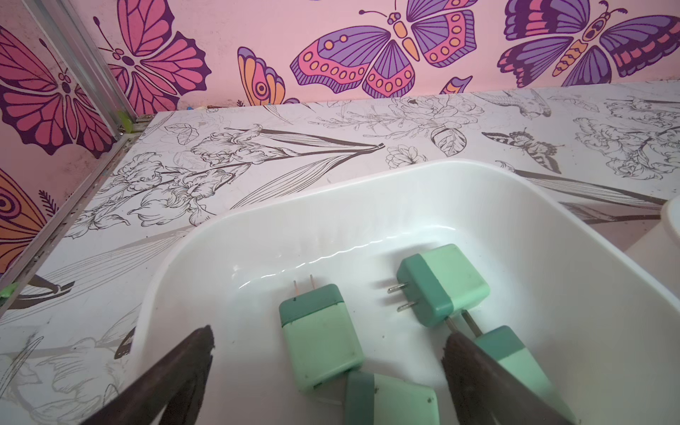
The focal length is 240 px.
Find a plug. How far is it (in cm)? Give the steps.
Pixel: (319, 334)
Edge pixels: (286, 342), (350, 318)
Span in the image = √((350 − 286)² + (342 − 318)²) = 68 px
Actual span ≈ 4.0 cm
Distance from the camera = focal length × actual span ÷ span in the image = 240 × 4.0 ÷ 68 = 14.1 cm
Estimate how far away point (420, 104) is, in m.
0.389
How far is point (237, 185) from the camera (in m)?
0.270
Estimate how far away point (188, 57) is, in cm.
37.7
